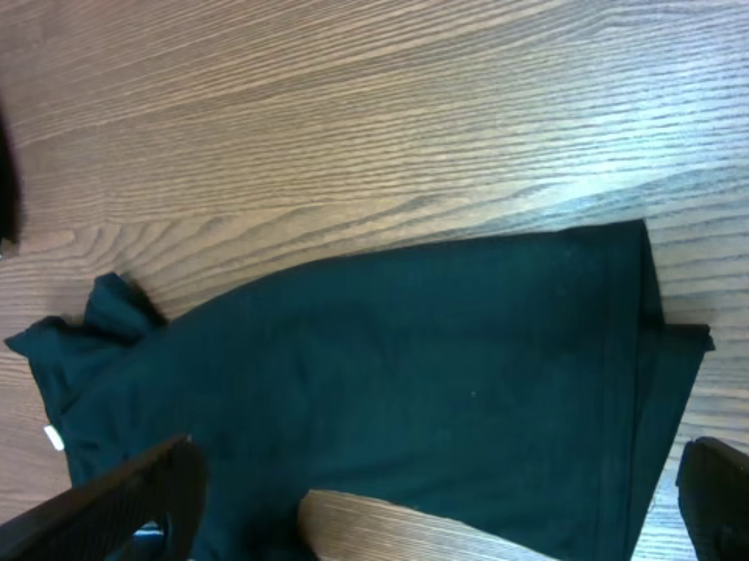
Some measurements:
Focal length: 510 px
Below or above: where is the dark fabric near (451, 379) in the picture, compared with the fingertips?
Above
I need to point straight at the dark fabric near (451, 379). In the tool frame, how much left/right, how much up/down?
Right 0.5 cm, then down 13.0 cm
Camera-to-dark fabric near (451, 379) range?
33.7 cm
